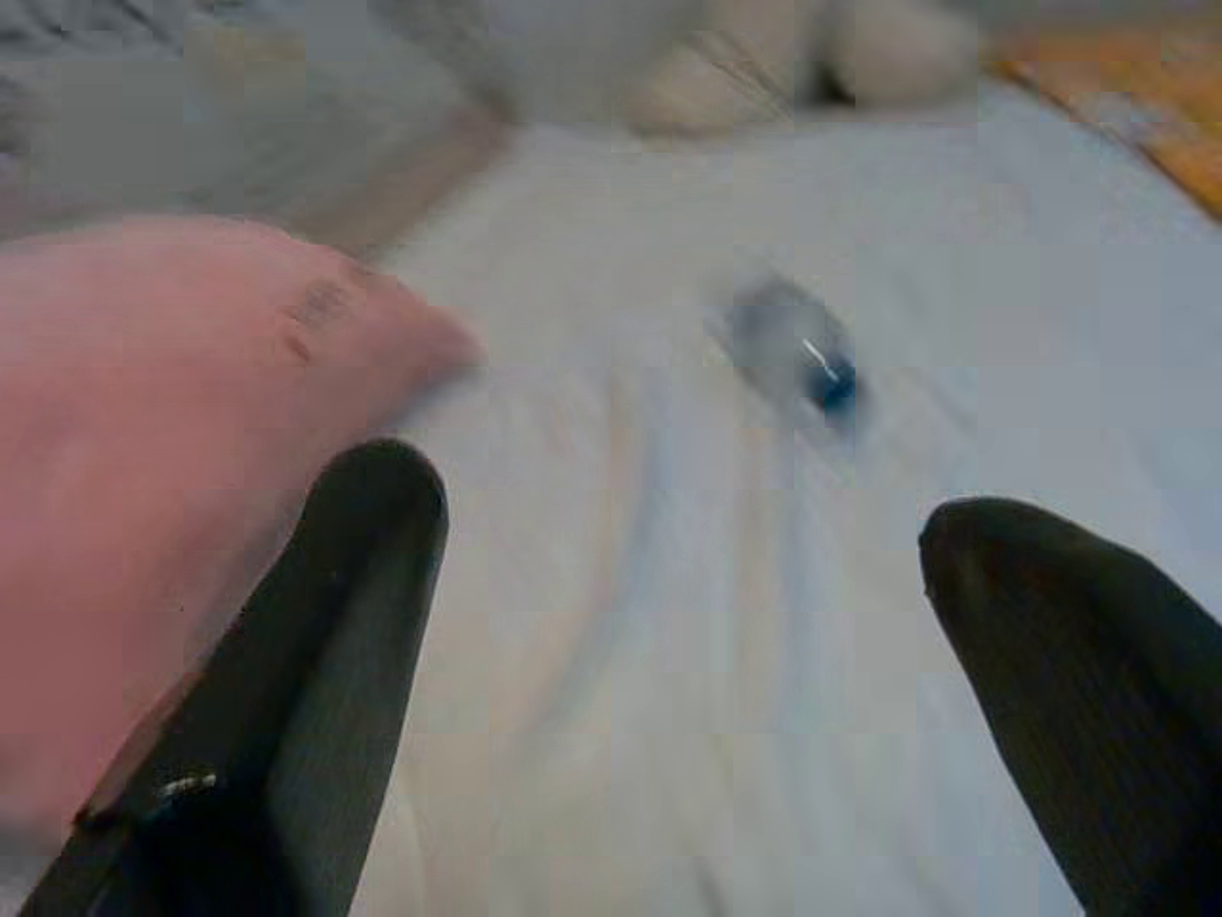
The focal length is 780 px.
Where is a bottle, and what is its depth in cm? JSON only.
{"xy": [783, 339], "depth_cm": 46.4}
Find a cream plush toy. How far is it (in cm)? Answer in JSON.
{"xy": [757, 56], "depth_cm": 103.7}
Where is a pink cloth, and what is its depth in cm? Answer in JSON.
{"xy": [193, 363], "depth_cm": 36.4}
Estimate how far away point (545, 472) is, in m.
0.457
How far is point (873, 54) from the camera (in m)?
1.012
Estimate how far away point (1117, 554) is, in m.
0.079
